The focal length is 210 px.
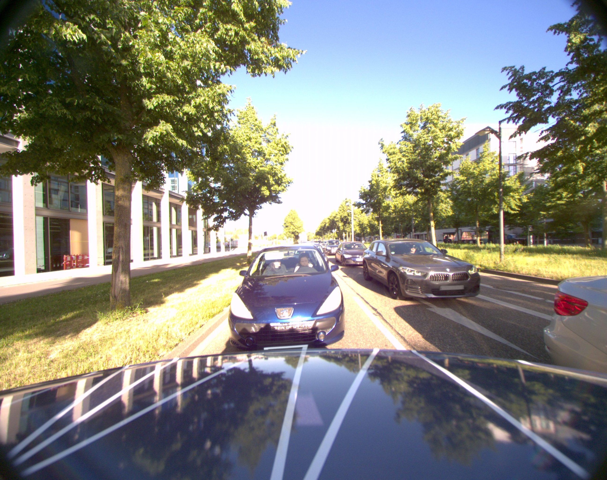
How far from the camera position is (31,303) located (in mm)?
6474

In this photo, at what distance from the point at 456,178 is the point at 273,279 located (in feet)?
92.2

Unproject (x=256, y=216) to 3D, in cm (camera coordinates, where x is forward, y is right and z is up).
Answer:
(1510, -342, 183)

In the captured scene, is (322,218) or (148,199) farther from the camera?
(322,218)

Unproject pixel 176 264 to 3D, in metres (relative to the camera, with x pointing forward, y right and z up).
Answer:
(17.38, -10.46, -1.79)

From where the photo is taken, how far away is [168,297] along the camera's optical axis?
264 inches

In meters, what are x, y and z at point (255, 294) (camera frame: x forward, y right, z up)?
(3.31, -0.76, -0.81)

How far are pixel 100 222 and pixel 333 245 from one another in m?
18.8

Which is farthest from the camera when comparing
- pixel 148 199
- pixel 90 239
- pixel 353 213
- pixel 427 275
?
pixel 353 213

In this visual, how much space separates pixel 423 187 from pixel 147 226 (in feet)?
83.2

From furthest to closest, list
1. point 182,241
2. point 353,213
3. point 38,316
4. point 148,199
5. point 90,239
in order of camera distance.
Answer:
point 353,213
point 182,241
point 148,199
point 90,239
point 38,316

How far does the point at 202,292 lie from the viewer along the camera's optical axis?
22.7ft

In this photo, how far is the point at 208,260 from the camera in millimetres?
21383

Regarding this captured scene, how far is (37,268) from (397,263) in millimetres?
17842

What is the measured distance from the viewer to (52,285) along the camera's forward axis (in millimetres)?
9024

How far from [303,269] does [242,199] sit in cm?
1154

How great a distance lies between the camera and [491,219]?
3302 centimetres

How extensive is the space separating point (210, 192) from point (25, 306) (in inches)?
357

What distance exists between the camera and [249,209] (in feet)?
46.8

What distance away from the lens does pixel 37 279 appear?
10.3 m

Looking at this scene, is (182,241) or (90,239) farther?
(182,241)

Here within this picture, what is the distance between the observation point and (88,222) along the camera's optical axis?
16.2 meters

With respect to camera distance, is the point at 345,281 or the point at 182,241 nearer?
the point at 345,281
